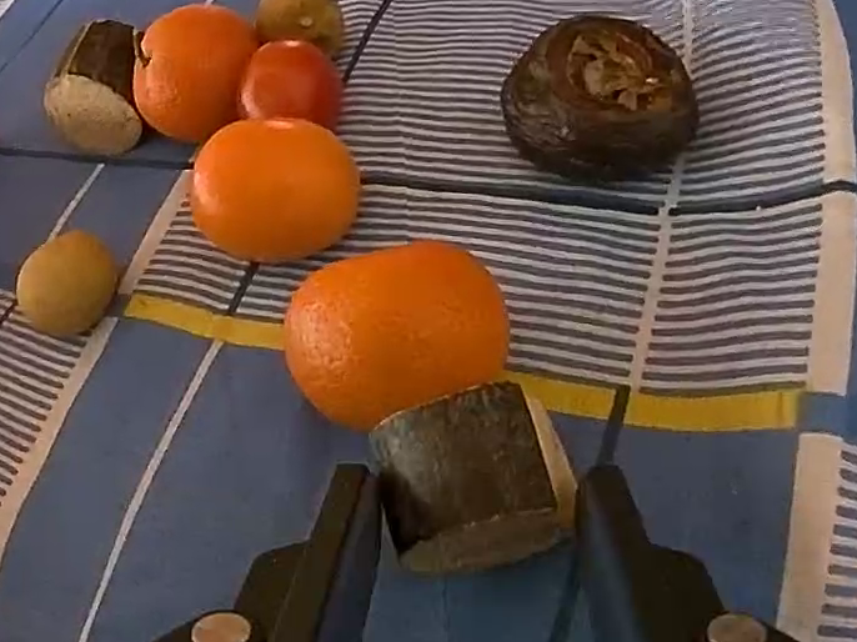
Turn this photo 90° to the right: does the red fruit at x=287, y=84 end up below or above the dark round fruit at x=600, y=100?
above
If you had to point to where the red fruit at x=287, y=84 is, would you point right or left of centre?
left
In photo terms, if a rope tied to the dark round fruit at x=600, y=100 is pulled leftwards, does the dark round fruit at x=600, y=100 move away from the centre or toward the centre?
toward the centre
